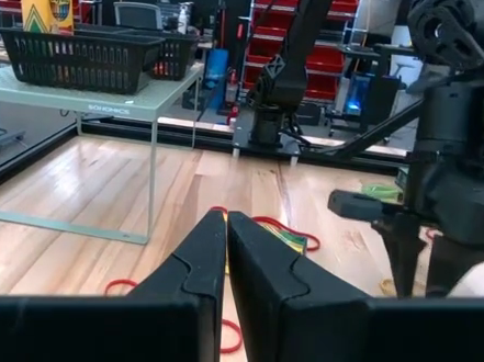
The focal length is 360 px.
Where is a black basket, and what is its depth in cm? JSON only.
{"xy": [88, 60], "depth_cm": 34.9}
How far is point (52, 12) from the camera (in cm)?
36.4
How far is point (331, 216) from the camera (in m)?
0.484
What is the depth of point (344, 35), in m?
3.589
